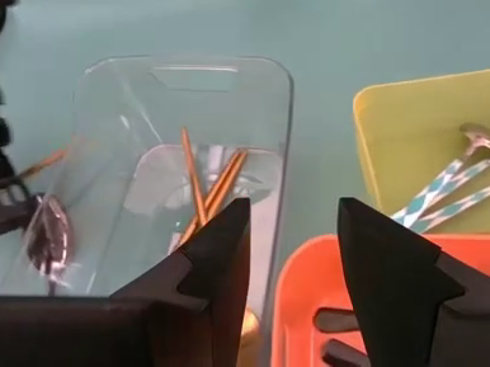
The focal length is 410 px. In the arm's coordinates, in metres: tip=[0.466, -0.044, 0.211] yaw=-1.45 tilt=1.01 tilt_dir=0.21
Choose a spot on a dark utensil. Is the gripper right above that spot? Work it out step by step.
Dark utensil: at (334, 320)
Where the gripper would land: (313, 361)
Offset right in the picture ≈ 0.017 m
Offset up in the picture ≈ 0.023 m
Picture right, in the arm's axes = (cos(yaw), sin(yaw)) = (cos(-1.45), sin(-1.45)) = (0.121, -0.993)
Picture up, in the arm's axes = (-sin(yaw), cos(yaw)) = (0.993, 0.121)
Move = offset right × picture right + offset up × picture up = 0.017 × (0.121, -0.993) + 0.023 × (0.993, 0.121) = (0.025, -0.014) m
Target = tip + move = (0.466, -0.044) + (0.025, -0.014) = (0.491, -0.058) m
Distance to move = √(0.025² + (-0.014)²) = 0.029 m
Lined up (within 0.02 m)? 0.029 ≥ 0.02, so no
